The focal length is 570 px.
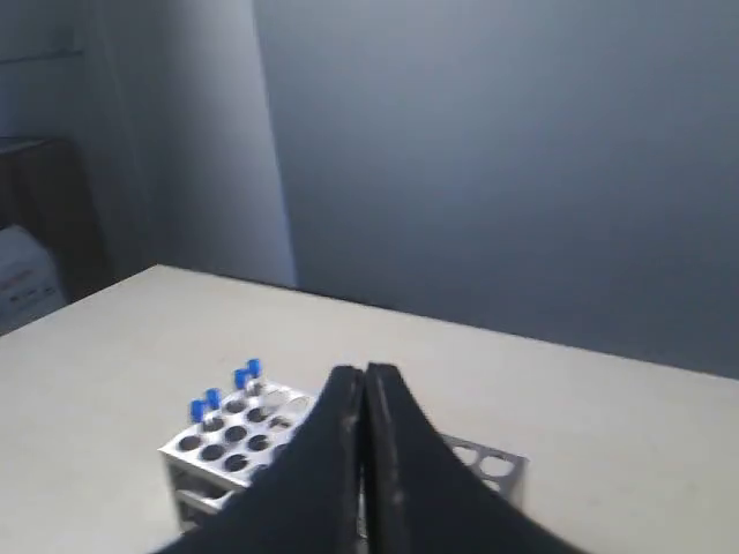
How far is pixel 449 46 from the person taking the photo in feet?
2.89

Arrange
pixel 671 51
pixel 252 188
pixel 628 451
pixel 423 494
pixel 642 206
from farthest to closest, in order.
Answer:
pixel 252 188
pixel 642 206
pixel 671 51
pixel 628 451
pixel 423 494

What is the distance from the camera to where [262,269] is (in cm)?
142.1

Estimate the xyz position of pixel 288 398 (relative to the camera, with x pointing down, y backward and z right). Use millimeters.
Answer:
(132, -512, -72)

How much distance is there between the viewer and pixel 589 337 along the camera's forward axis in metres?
0.94

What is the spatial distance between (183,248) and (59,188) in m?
0.40

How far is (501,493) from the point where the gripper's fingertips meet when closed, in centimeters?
30.7

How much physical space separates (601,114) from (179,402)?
0.67m

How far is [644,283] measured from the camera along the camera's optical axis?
85.2 cm

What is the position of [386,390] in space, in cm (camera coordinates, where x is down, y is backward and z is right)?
(2.5, -10.2, 0.3)

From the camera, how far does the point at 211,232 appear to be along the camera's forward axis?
56.74 inches

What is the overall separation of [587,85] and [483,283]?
38.1 centimetres

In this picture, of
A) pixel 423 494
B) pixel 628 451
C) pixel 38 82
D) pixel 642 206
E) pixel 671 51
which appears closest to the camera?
pixel 423 494

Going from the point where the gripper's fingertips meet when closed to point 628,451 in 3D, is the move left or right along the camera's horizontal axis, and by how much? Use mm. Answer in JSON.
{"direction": "right", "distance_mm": 237}

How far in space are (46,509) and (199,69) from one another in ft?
3.06

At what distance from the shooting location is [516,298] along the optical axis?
996 millimetres

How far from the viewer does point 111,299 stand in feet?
3.32

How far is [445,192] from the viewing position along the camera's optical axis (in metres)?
0.99

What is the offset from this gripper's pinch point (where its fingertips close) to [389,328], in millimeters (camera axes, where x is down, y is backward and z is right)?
(73, -662, 31)

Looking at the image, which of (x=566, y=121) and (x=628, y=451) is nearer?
(x=628, y=451)

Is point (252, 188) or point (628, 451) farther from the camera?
point (252, 188)

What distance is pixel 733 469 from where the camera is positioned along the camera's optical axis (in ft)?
1.59

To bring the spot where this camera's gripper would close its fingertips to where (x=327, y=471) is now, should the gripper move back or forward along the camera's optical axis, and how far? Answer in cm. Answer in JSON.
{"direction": "back", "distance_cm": 4.3}

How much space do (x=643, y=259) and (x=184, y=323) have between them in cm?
69.6

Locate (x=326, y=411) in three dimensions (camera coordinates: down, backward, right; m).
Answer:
(0.026, -0.094, -0.007)

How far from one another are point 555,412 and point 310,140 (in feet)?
2.41

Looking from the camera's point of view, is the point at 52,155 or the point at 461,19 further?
the point at 52,155
